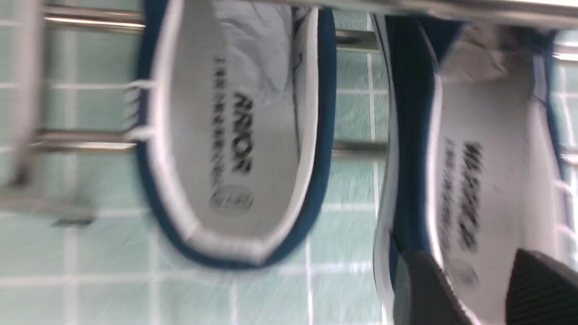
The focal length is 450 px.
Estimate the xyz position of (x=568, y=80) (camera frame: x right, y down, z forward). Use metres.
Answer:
(0.203, -0.060, 0.330)

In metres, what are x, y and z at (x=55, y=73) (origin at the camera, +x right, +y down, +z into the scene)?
(-0.146, -0.056, 0.290)

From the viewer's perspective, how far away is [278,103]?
7.75 inches

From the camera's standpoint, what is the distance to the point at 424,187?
0.167 m

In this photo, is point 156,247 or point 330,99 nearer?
point 330,99

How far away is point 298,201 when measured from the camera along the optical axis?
0.486ft

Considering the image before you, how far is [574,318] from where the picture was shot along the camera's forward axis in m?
0.089

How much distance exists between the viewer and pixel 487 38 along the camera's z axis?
0.593ft

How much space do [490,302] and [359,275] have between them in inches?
5.01

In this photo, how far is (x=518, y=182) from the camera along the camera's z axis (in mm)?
172

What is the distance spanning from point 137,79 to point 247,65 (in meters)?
0.057

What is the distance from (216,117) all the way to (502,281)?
0.430 ft

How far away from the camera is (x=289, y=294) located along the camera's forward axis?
0.936 feet

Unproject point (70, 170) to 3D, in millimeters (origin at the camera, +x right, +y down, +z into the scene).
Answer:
(-134, 5, 282)

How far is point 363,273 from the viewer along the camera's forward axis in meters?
0.293

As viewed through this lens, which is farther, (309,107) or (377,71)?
(377,71)

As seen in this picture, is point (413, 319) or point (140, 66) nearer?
point (413, 319)

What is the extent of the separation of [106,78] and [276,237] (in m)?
0.202

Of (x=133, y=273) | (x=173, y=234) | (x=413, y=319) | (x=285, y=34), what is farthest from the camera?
(x=133, y=273)

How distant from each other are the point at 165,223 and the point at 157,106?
0.126 ft

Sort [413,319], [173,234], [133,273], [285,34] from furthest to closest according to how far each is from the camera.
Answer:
[133,273] > [285,34] > [173,234] > [413,319]

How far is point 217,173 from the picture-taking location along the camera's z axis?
0.621 ft

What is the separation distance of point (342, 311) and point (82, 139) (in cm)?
18.3
